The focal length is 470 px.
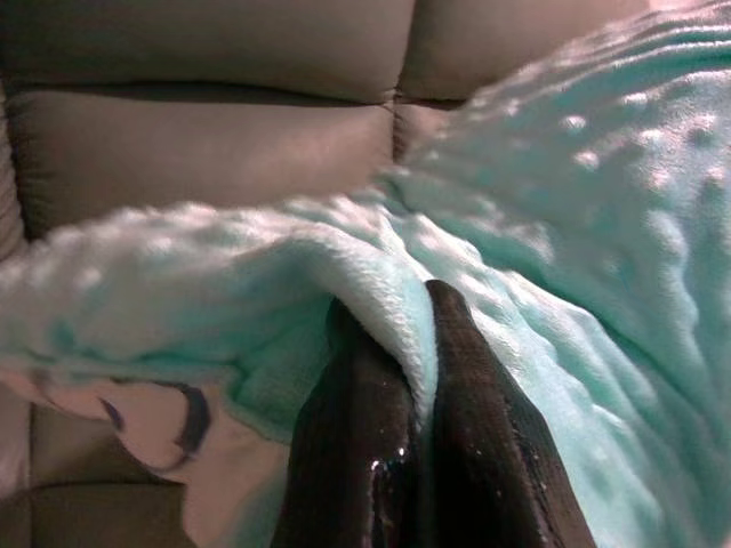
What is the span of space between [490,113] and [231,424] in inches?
6.34

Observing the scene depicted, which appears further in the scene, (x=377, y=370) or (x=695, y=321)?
(x=695, y=321)

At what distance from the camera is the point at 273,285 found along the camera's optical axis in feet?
0.292

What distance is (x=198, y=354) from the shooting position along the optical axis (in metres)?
0.105

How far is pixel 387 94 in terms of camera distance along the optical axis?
0.834 meters

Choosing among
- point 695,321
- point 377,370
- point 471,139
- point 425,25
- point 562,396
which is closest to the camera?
point 377,370

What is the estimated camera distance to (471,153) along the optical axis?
0.590 feet

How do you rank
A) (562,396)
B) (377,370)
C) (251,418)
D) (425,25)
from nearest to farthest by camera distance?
(377,370), (251,418), (562,396), (425,25)

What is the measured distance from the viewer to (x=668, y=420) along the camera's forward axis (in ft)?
0.398

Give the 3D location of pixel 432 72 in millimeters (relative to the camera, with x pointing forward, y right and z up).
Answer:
(834, 107, 363)

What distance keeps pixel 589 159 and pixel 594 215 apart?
2.0 centimetres

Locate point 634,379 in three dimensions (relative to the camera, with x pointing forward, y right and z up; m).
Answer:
(0.122, 0.069, -0.028)

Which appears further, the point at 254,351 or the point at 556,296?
the point at 556,296

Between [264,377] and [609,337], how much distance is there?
0.093 metres

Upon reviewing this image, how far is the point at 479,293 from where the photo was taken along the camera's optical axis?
12.0cm

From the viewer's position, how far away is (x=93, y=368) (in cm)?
11.7

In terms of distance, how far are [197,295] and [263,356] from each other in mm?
20

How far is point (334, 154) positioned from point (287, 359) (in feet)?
2.417

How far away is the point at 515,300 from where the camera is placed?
4.88 inches

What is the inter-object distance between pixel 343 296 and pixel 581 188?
0.106 m

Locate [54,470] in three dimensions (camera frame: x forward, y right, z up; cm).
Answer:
(43.3, -30.3, -18.8)

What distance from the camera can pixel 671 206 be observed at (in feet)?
0.430

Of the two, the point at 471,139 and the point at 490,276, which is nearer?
the point at 490,276
